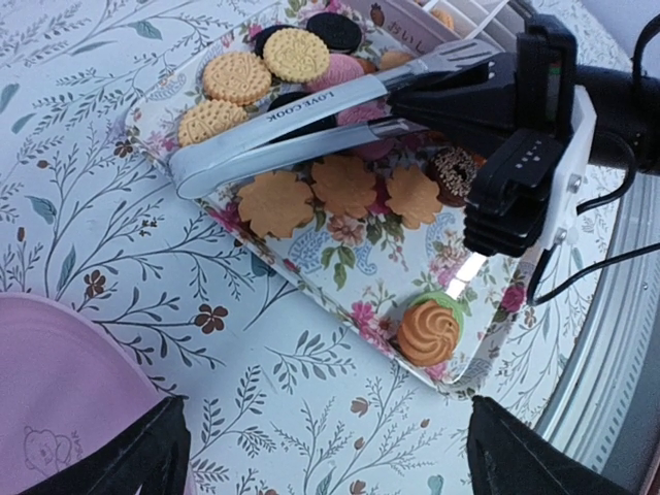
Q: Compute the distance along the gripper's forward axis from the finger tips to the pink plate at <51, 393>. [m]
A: 0.035 m in the pointing direction.
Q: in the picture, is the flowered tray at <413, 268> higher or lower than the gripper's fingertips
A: The flowered tray at <413, 268> is higher in the picture.
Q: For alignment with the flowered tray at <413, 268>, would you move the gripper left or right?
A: Looks like right.
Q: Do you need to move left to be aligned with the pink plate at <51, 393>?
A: Yes.
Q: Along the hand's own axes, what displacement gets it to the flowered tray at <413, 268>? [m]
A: Shift 0.056 m right, 0.026 m down and 0.136 m forward.
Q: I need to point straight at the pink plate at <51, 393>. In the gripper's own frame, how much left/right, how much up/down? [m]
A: To center the pink plate at <51, 393> on the tool axis, the gripper moves 0.164 m left and 0.058 m down.
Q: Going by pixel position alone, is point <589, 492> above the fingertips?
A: No.
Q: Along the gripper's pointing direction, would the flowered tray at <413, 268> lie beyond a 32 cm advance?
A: No.
